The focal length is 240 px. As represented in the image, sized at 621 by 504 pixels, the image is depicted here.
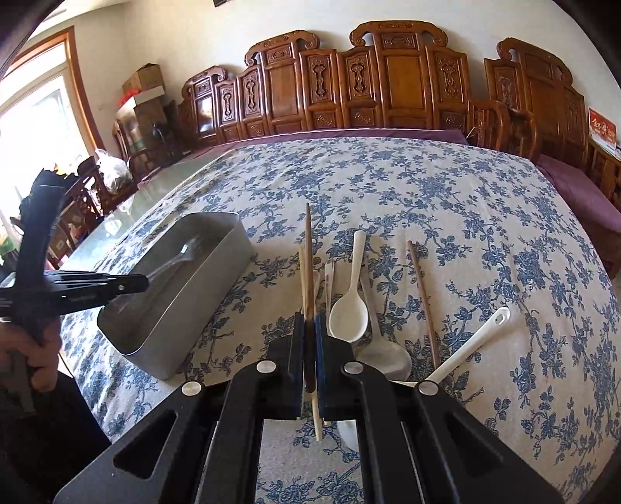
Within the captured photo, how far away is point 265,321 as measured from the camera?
0.222 metres

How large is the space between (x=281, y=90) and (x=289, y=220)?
4.195ft

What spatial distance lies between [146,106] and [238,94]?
0.869 meters

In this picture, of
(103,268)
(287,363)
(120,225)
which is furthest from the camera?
(120,225)

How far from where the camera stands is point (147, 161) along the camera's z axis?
1420mm

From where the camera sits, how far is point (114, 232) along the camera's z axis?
0.509 meters

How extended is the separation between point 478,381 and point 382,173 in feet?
1.209

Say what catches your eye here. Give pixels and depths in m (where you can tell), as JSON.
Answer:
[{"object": "metal spoon", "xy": [382, 357], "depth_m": 0.169}, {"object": "white ladle-type spoon", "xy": [470, 345], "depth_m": 0.156}, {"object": "brown chopstick", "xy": [308, 248]}]

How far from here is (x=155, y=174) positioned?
4.357ft

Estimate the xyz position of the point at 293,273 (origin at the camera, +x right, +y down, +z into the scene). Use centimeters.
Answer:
(-1.7, 1.3, 26.1)

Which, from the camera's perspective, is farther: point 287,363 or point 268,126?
point 268,126

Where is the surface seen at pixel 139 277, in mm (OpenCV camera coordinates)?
(-182, 16, 210)

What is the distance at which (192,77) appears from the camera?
4.224ft

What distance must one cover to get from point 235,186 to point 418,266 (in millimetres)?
416

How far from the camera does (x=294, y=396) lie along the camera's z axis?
7.0 centimetres

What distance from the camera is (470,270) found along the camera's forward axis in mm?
213

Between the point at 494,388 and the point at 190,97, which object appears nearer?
the point at 494,388

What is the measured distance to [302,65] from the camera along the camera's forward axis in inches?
40.39
